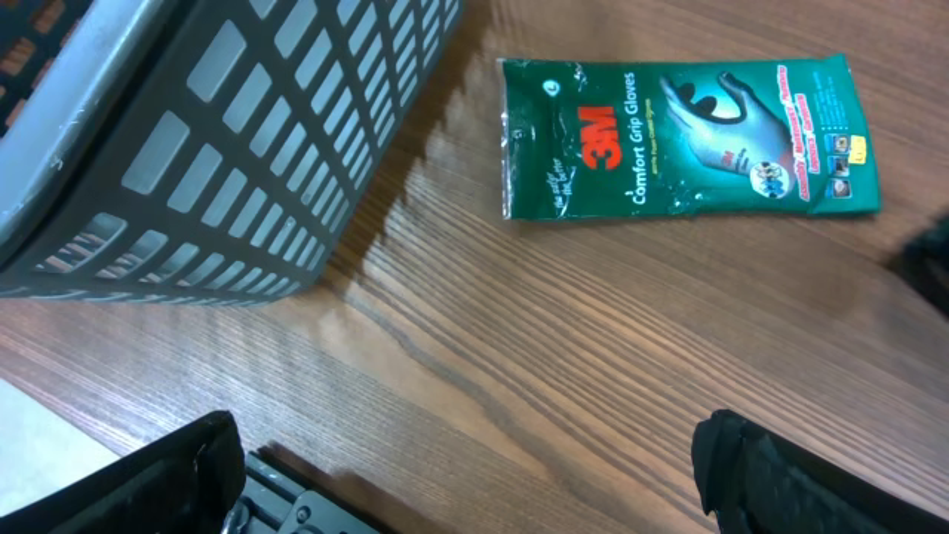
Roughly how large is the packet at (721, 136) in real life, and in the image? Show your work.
Actual size ~ 28.0 cm
Opposite edges: (504, 139), (867, 135)
Size in the image = sqrt((867 - 504)**2 + (139 - 135)**2) = 363 px
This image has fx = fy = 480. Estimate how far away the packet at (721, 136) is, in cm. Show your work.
Distance from the camera = focal length * actual size / size in the image = 480 * 28.0 / 363 = 37.0 cm
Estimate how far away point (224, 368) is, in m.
0.373
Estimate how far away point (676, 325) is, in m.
0.369
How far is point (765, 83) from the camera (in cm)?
38.5
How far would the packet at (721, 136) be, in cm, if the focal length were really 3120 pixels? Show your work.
Distance from the camera = focal length * actual size / size in the image = 3120 * 28.0 / 363 = 240.7 cm
